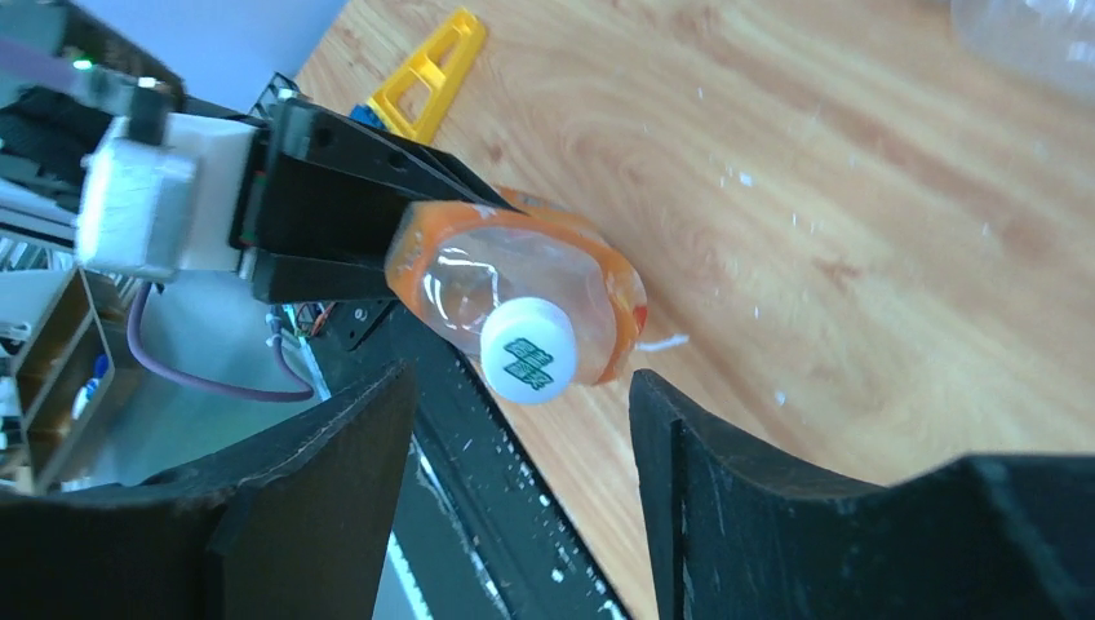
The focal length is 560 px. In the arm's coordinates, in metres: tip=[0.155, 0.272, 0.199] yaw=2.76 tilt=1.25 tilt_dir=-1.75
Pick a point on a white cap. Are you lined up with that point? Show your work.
White cap: at (526, 339)
Spot straight below the gripper: (557, 385)
Gap right in the image ≈ -0.004 m
Gap up in the image ≈ 0.013 m
Image right, in the arm's axes = (cos(yaw), sin(yaw)) = (cos(2.76), sin(2.76)) = (-0.928, 0.372)
Image up, in the arm's axes = (-sin(yaw), cos(yaw)) = (-0.372, -0.928)
Move = gap right × image right + gap up × image up = -0.004 × (-0.928, 0.372) + 0.013 × (-0.372, -0.928) = (-0.001, -0.014) m
Goal = tip + move = (0.155, 0.272) + (-0.001, -0.014) = (0.154, 0.258) m
Length of the move = √((-0.001)² + (-0.014)²) = 0.014 m
Lined up (within 0.02 m)? 0.014 < 0.02, so yes
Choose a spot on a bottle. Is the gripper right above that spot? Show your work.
Bottle: at (511, 278)
Spot straight below the gripper: (557, 385)
Gap right in the image ≈ -0.020 m
Gap up in the image ≈ 0.040 m
Image right, in the arm's axes = (cos(yaw), sin(yaw)) = (cos(2.76), sin(2.76)) = (-0.928, 0.372)
Image up, in the arm's axes = (-sin(yaw), cos(yaw)) = (-0.372, -0.928)
Move = gap right × image right + gap up × image up = -0.020 × (-0.928, 0.372) + 0.040 × (-0.372, -0.928) = (0.004, -0.045) m
Goal = tip + move = (0.155, 0.272) + (0.004, -0.045) = (0.159, 0.227) m
Length of the move = √(0.004² + (-0.045)²) = 0.045 m
Lined up (within 0.02 m)? 0.045 ≥ 0.02, so no
